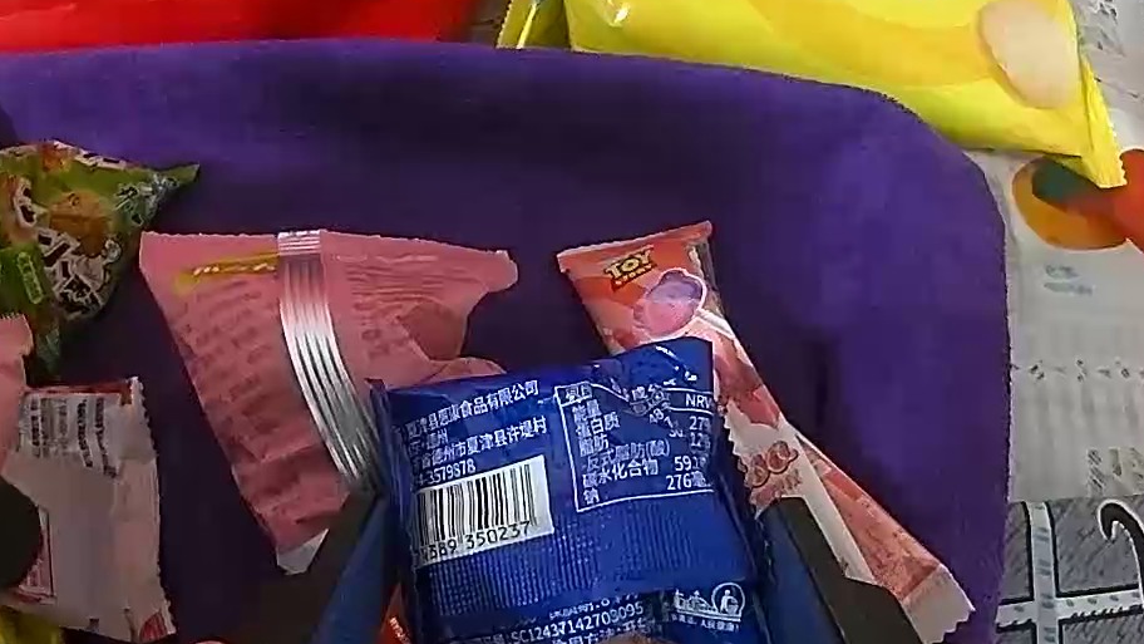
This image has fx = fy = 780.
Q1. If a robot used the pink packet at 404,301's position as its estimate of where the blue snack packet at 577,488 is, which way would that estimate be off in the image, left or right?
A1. left

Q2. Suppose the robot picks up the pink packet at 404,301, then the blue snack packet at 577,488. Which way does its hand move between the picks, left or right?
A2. right

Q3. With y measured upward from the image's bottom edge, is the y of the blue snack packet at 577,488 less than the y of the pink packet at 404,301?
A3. yes

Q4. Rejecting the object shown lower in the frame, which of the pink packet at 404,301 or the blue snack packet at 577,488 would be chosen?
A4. the pink packet

